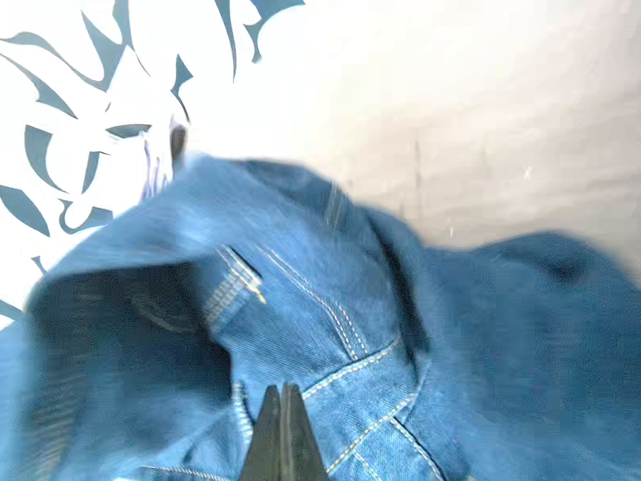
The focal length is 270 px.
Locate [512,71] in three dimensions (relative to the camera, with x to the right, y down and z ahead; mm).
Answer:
(119, -100, 189)

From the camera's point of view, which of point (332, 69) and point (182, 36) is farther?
point (182, 36)

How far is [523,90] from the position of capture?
0.184 metres

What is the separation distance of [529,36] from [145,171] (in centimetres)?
50.4

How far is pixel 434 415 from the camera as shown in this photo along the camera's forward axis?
0.488ft

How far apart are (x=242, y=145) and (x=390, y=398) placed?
335 mm

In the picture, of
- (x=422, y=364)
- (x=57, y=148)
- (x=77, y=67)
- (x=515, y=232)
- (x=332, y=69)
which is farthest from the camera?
(x=57, y=148)

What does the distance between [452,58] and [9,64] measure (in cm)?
65.5

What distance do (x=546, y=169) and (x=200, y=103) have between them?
0.519 metres

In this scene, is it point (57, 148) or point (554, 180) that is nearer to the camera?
point (554, 180)

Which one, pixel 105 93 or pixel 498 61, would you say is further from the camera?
pixel 105 93

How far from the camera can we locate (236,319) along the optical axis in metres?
0.158

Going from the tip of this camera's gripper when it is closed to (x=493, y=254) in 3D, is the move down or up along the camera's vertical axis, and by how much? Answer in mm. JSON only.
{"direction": "up", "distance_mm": 44}

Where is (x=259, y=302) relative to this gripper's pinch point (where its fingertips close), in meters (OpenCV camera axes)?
(-0.024, -0.017, 0.063)

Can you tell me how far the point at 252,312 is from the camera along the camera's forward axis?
15.7cm

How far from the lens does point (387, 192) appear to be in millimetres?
225

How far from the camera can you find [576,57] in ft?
0.562

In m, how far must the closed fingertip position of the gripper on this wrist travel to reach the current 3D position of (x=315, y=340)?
0.061

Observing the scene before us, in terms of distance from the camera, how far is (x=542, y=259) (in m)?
0.157

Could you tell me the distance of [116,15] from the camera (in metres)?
0.334

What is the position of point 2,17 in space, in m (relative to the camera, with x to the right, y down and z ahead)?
(-0.438, -0.290, 0.321)

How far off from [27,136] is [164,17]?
16.60 inches

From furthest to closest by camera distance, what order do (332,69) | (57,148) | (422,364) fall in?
1. (57,148)
2. (332,69)
3. (422,364)

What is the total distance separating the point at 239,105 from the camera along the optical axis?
0.393m

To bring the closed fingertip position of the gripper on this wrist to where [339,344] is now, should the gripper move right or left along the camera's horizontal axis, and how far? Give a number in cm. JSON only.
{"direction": "right", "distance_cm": 2.3}

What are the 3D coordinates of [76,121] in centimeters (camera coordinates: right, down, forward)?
(-53.4, -24.5, 52.8)

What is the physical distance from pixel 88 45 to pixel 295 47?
0.326 meters
